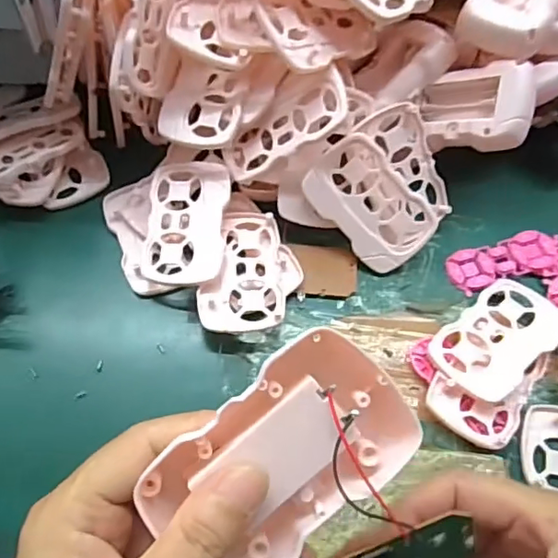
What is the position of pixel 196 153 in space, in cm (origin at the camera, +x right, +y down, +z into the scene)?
(-5.9, -8.8, 40.1)

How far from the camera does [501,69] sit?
370 millimetres

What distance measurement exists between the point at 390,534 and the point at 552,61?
12.84 inches

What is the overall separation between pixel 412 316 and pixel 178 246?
0.532 feet

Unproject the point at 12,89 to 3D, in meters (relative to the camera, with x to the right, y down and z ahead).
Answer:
(-0.216, -0.152, 0.452)

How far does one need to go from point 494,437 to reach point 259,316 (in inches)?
6.25

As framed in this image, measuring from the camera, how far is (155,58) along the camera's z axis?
0.36 m

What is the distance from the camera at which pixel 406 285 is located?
38.7cm

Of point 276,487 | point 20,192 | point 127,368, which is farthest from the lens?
point 20,192

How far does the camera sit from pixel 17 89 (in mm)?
453

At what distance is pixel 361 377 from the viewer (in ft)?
0.62

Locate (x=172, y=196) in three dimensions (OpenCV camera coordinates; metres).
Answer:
(-0.072, -0.055, 0.377)

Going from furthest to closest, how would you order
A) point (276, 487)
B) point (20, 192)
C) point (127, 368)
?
point (20, 192), point (127, 368), point (276, 487)

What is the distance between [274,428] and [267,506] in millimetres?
25

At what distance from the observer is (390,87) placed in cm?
39.0

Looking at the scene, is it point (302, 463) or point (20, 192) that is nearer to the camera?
point (302, 463)

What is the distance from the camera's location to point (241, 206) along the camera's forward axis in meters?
0.40

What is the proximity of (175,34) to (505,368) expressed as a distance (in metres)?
0.28

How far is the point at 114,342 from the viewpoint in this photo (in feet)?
1.15

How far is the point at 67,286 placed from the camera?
37.1 centimetres

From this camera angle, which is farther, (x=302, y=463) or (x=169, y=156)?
(x=169, y=156)

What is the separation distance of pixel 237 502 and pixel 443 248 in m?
0.29

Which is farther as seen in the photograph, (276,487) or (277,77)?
(277,77)
